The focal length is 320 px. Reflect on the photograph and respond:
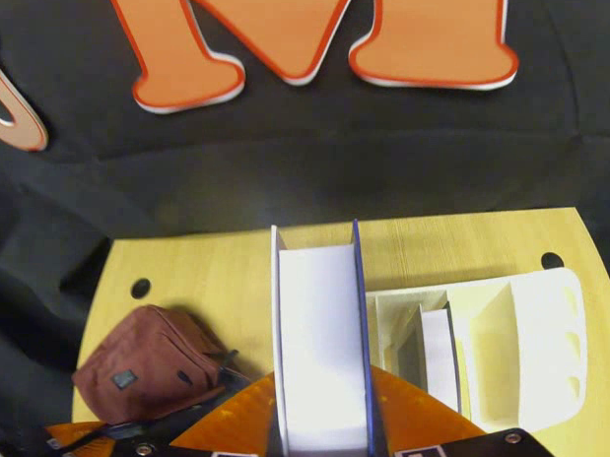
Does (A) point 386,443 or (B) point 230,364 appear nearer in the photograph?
(A) point 386,443

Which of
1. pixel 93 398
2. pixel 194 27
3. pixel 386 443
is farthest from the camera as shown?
pixel 93 398

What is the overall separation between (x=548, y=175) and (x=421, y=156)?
249 millimetres

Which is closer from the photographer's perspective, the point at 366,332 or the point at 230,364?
the point at 366,332

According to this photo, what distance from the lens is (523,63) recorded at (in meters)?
0.206

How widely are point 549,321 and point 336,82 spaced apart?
0.390 metres

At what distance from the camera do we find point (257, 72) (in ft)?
0.809

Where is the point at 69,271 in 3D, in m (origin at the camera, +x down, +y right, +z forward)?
(0.104, -0.542, 0.568)

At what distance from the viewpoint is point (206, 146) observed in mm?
349

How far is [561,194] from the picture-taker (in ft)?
1.500

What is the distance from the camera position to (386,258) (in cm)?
55.6

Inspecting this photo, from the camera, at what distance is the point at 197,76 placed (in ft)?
0.807

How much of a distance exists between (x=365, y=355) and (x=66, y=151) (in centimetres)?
44.4

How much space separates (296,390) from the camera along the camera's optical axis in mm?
100

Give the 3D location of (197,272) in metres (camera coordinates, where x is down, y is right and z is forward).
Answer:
(0.100, -0.219, 0.609)

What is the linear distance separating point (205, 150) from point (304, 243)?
31.4 centimetres

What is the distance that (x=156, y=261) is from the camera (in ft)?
2.091

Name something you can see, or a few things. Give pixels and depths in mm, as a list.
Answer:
- bag [144,364]: 402 mm
- thick book [320,340]: 106 mm
- bookshelf [528,340]: 281 mm
